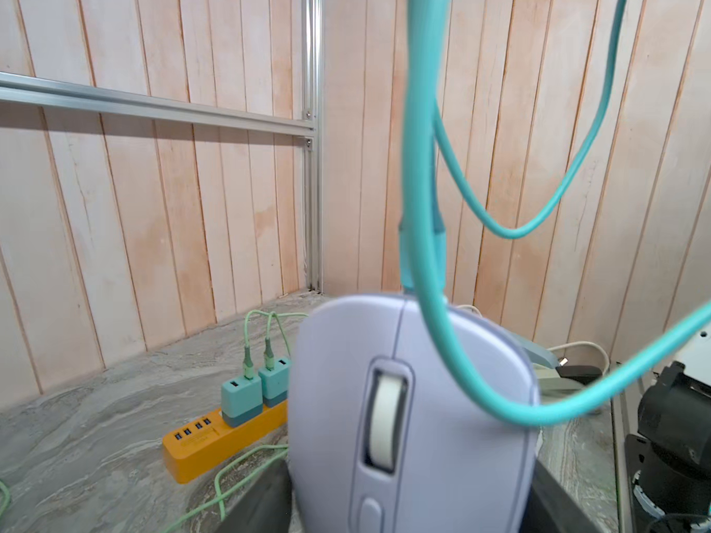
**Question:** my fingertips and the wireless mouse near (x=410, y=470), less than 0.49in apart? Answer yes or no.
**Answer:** No.

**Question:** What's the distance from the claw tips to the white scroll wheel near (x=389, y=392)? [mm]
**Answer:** 38mm.

